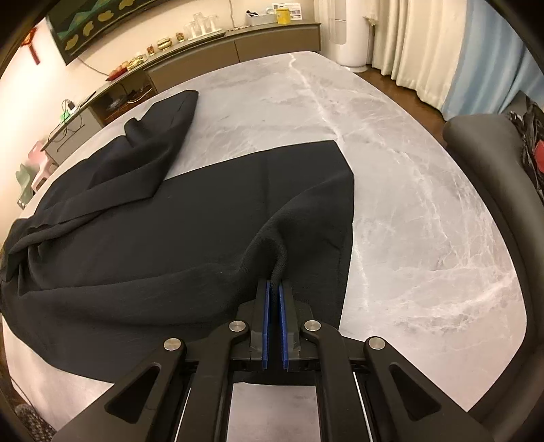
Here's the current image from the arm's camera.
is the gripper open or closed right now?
closed, or very nearly
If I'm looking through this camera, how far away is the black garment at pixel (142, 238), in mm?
172 mm
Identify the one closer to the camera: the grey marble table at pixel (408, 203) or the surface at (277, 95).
the grey marble table at pixel (408, 203)
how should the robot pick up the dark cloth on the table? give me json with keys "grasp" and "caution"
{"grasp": "pinch a raised fold or a loose edge, then lift slowly", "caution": "don't press the fingertips hard into the tabletop or yank the fabric"}
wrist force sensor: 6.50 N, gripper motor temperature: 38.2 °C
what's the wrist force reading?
6.50 N
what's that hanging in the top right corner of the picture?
white and blue curtains
